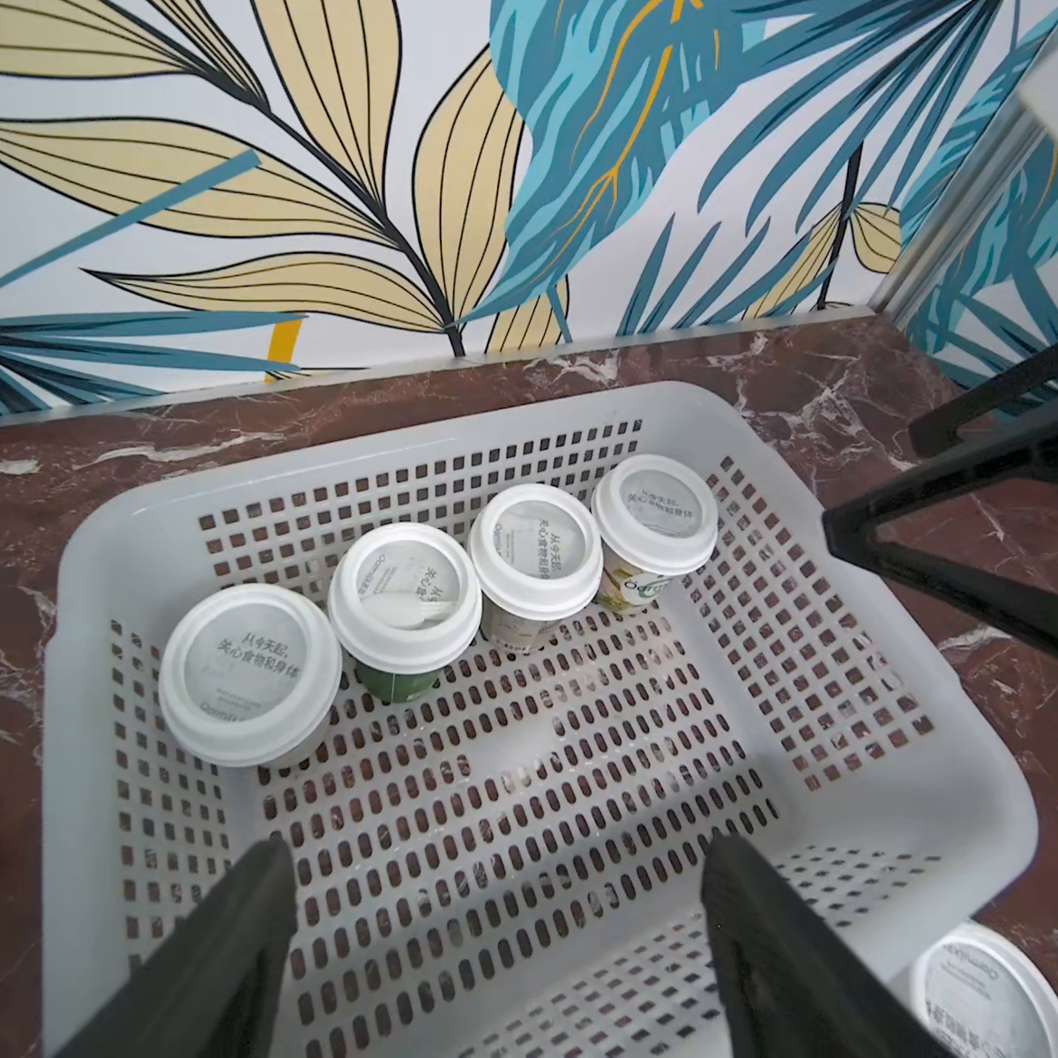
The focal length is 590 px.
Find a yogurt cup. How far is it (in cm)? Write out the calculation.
Location: (248, 685)
Endpoints: (251, 584), (251, 765)
Apparent size = 765 − 584 = 181 px
True size ≈ 7.1 cm
Depth = focal length × true size / apparent size = 590 × 7.1 / 181 = 23.1 cm
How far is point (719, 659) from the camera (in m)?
0.364
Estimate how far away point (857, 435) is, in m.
0.532
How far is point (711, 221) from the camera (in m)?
0.538
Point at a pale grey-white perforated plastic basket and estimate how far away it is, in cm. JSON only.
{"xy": [495, 821], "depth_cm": 30.0}
